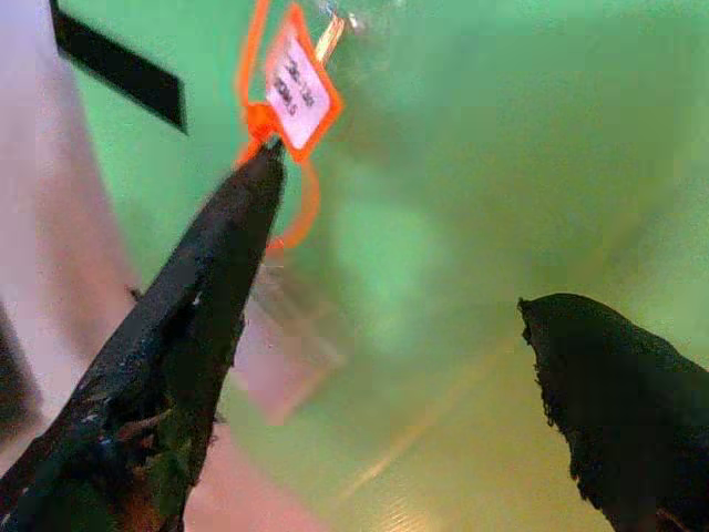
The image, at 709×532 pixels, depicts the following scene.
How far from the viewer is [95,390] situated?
5.6 centimetres

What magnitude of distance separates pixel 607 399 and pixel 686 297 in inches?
1.23

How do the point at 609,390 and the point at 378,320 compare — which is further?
the point at 378,320

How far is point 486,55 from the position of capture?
0.291 ft

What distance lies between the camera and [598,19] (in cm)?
7.6

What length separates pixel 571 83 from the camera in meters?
0.083

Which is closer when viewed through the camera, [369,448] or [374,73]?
[374,73]

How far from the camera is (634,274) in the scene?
0.091 metres

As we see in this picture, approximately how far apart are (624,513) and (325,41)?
0.106m

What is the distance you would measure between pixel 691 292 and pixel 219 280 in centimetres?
8.8

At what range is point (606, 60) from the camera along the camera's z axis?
0.078 meters

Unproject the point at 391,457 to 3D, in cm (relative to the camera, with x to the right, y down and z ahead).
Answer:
(1.4, 7.3, 16.6)

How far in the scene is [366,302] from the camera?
137 mm

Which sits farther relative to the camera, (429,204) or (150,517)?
(429,204)

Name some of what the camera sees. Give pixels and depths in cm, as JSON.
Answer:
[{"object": "orange tag", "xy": [297, 94], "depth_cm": 9.2}]

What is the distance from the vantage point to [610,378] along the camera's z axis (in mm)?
75

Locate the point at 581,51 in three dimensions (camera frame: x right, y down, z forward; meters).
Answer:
(0.041, -0.037, 0.080)

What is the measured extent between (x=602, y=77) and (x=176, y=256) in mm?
79
